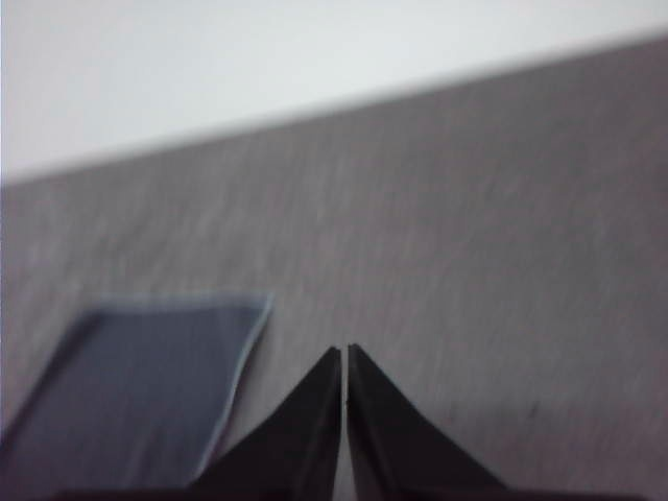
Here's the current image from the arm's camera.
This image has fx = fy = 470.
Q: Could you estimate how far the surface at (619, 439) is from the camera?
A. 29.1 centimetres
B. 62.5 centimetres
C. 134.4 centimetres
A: A
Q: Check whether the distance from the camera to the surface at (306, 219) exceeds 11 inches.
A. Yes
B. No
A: A
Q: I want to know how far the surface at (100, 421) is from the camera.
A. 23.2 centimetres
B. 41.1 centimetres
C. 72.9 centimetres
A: B
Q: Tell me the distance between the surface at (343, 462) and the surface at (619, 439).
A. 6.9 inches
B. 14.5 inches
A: A
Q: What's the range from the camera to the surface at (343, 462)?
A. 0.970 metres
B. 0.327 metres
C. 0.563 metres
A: B
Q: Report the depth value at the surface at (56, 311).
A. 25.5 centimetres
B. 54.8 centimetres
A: B
